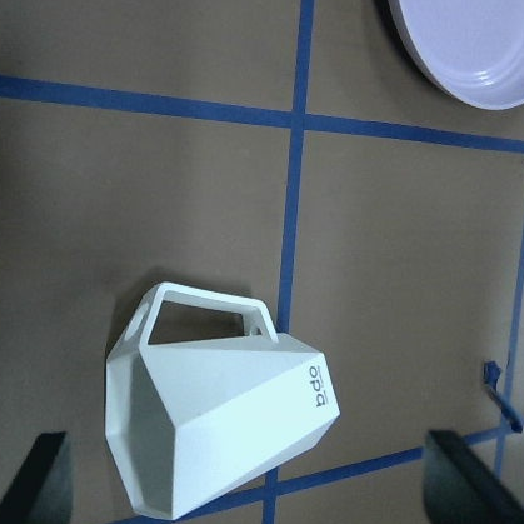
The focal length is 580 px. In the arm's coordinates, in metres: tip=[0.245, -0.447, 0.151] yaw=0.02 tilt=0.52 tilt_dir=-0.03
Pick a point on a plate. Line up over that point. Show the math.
Plate: at (489, 0)
Spot straight below the gripper: (78, 311)
Offset right in the picture ≈ 0.312 m
Offset up in the picture ≈ 0.188 m
Picture right, in the arm's axes = (cos(yaw), sin(yaw)) = (cos(0.02), sin(0.02)) = (1.000, 0.020)
Picture up, in the arm's axes = (-sin(yaw), cos(yaw)) = (-0.020, 1.000)
Move = offset right · picture right + offset up · picture up = 0.312 · (1.000, 0.020) + 0.188 · (-0.020, 1.000) = (0.308, 0.194) m
Goal = tip + move = (0.245, -0.447) + (0.308, 0.194) = (0.553, -0.253) m
Length of the move = √(0.308² + 0.194²) = 0.364 m
Lined up to begin with (within 0.02 m)? 0.364 ≥ 0.02, so no
